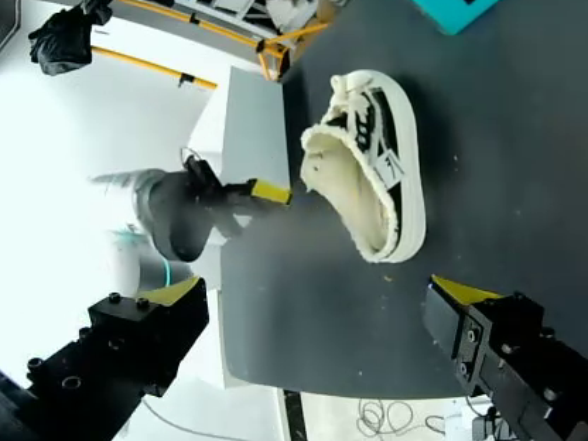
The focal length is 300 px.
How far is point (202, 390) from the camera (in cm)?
122.5
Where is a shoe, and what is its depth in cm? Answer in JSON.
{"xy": [362, 160], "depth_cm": 29.0}
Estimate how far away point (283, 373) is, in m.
0.46
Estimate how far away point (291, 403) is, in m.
1.46
